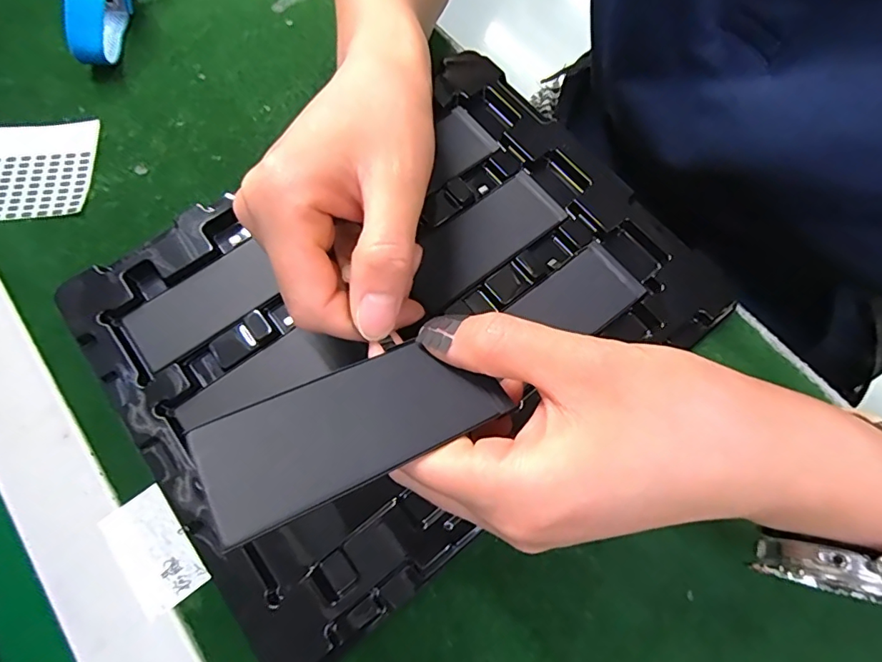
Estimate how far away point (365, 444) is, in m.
0.152
